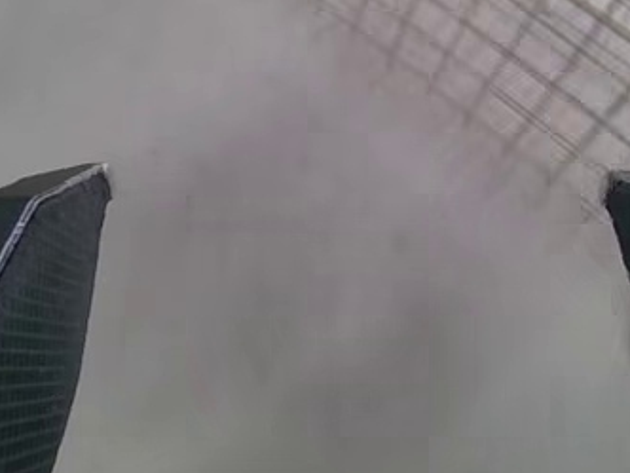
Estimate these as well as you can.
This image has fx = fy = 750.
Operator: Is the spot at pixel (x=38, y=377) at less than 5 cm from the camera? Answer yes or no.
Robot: no
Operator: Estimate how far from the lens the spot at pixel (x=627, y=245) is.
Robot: It's about 9.9 cm away.
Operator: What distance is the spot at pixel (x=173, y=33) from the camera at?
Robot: Estimated at 18.7 cm.
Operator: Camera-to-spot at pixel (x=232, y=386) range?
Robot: The spot at pixel (x=232, y=386) sits about 15.4 cm away.
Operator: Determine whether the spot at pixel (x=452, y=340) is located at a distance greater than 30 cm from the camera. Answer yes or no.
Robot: no
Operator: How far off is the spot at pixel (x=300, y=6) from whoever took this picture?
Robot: Approximately 19.4 cm.
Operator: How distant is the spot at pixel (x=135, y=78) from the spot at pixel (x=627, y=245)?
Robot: Just about 12.6 cm.
